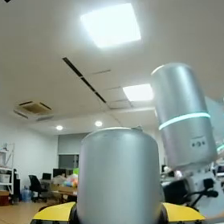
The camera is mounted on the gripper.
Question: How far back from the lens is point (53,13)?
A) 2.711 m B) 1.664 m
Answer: B)

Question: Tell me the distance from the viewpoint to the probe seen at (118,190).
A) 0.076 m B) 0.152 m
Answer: A)

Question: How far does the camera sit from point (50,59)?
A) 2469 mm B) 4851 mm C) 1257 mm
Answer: A)

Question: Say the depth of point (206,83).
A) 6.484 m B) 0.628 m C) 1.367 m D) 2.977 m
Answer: D)

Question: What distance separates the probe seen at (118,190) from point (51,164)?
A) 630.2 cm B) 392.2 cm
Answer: A)

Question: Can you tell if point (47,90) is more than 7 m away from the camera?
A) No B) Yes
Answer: A)

